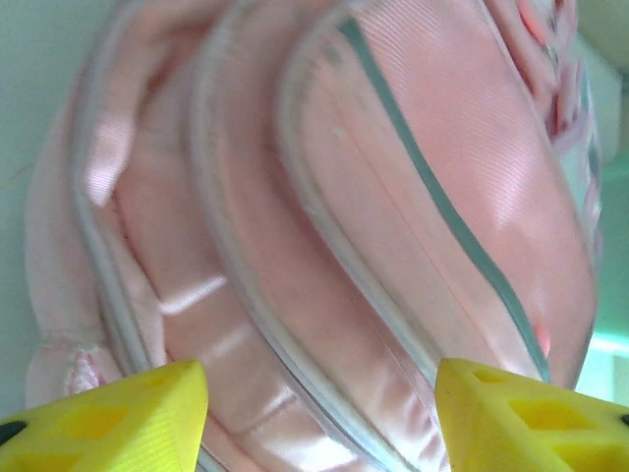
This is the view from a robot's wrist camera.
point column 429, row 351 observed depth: 0.153m.
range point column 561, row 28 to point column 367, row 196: 0.215m.
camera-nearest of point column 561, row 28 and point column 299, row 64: Point column 299, row 64.
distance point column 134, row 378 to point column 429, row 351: 0.112m.
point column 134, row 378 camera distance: 0.081m.
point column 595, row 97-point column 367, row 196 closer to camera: Point column 367, row 196.
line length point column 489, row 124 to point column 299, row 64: 0.103m.
